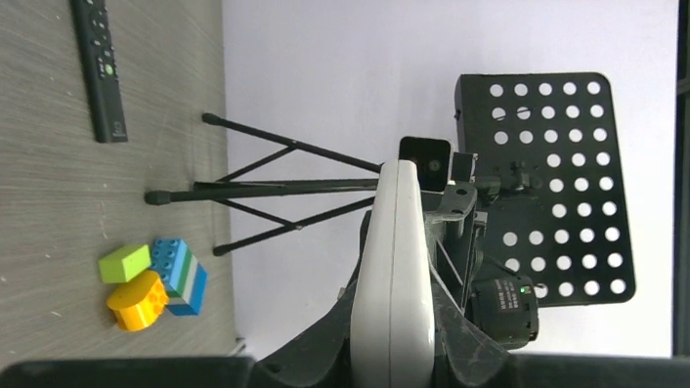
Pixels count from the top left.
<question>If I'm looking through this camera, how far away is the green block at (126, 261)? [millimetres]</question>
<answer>424 mm</answer>
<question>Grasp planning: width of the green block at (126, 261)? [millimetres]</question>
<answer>34 mm</answer>
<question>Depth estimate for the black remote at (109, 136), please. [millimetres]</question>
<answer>420 mm</answer>
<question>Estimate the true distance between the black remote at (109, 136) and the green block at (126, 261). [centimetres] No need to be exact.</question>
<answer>13 cm</answer>
